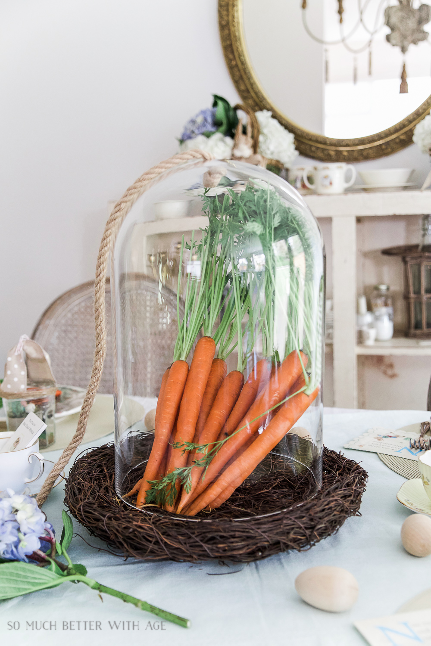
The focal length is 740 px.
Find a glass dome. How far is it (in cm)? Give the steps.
Pixel: (217, 338)
Edge pixels: (207, 517), (230, 160)
Apparent span = √((230 − 207)² + (517 − 160)²) = 358 px
Actual span ≈ 39.3 cm
Depth = focal length × actual span ÷ apparent span = 740 × 39.3 ÷ 358 = 81.2 cm
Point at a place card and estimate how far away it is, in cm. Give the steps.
Pixel: (385, 443)
Edge pixels: (345, 444), (420, 450)
Apparent span = √((420 − 345)² + (450 − 444)²) = 75 px
Actual span ≈ 10.0 cm
Depth = focal length × actual span ÷ apparent span = 740 × 10.0 ÷ 75 = 98.7 cm
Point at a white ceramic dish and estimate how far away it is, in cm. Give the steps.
Pixel: (383, 187)
Edge pixels: (350, 188), (415, 184)
Apparent span = √((415 − 350)² + (188 − 184)²) = 65 px
Actual span ≈ 16.0 cm
Depth = focal length × actual span ÷ apparent span = 740 × 16.0 ÷ 65 = 182.2 cm
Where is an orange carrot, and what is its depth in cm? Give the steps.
Pixel: (192, 401)
Edge pixels: (166, 507), (207, 336)
Apparent span = √((207 − 166)² + (507 − 336)²) = 176 px
Actual span ≈ 18.9 cm
Depth = focal length × actual span ÷ apparent span = 740 × 18.9 ÷ 176 = 79.5 cm
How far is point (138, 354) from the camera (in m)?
0.897
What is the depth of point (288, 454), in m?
0.853
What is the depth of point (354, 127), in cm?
189.2
